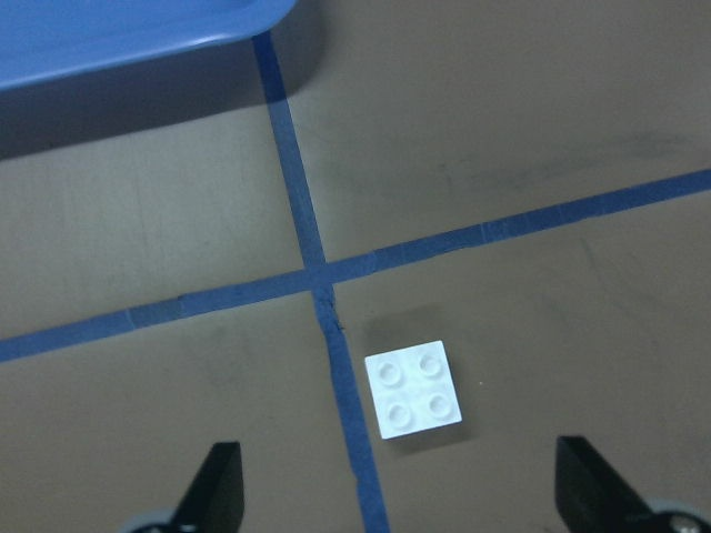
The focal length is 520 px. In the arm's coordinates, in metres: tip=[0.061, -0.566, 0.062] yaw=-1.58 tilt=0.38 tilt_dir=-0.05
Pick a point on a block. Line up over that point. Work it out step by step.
Block: at (413, 393)
Spot straight below the gripper: (385, 440)
Gap right in the image ≈ 0.011 m
Gap up in the image ≈ 0.019 m
Image right, in the arm's axes = (cos(yaw), sin(yaw)) = (cos(-1.58), sin(-1.58)) = (-0.009, -1.000)
Image up, in the arm's axes = (-sin(yaw), cos(yaw)) = (1.000, -0.009)
Move = gap right × image right + gap up × image up = 0.011 × (-0.009, -1.000) + 0.019 × (1.000, -0.009) = (0.019, -0.011) m
Goal = tip + move = (0.061, -0.566) + (0.019, -0.011) = (0.080, -0.577) m
Length of the move = √(0.019² + (-0.011)²) = 0.022 m
Lined up already (within 0.02 m)? 0.022 ≥ 0.02, so no
